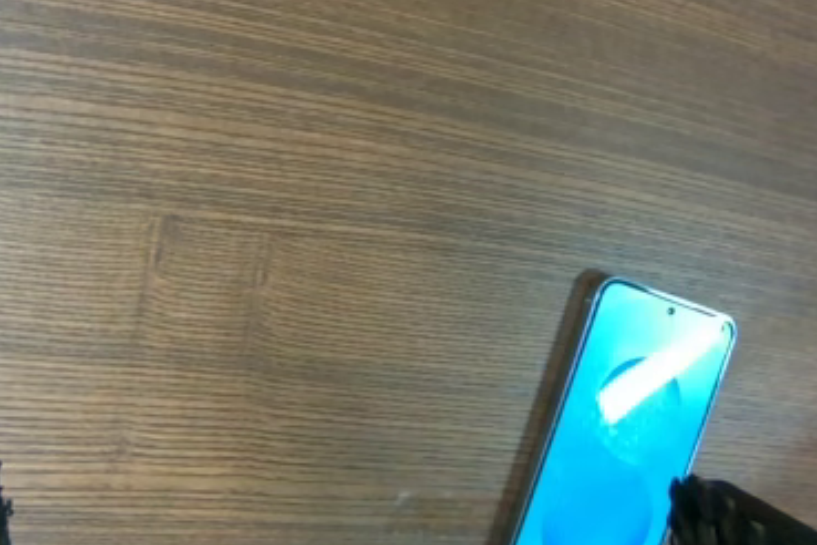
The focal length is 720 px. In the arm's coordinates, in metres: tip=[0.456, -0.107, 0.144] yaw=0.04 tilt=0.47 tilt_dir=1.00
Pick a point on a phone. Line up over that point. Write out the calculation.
Phone: at (645, 373)
Going straight down, the gripper lands at: (221, 320)
Offset right in the picture ≈ 0.167 m
Offset up in the picture ≈ -0.027 m
Picture right, in the arm's axes = (cos(yaw), sin(yaw)) = (cos(0.04), sin(0.04)) = (0.999, 0.040)
Picture up, in the arm's axes = (-sin(yaw), cos(yaw)) = (-0.040, 0.999)
Move = offset right * picture right + offset up * picture up = 0.167 * (0.999, 0.040) + (-0.027) * (-0.040, 0.999) = (0.168, -0.020) m
Target = tip + move = (0.456, -0.107) + (0.168, -0.020) = (0.624, -0.127) m
Distance to move = sqrt(0.168^2 + (-0.020)^2) = 0.169 m
Already lined up (within 0.02 m)? 0.169 >= 0.02, so no
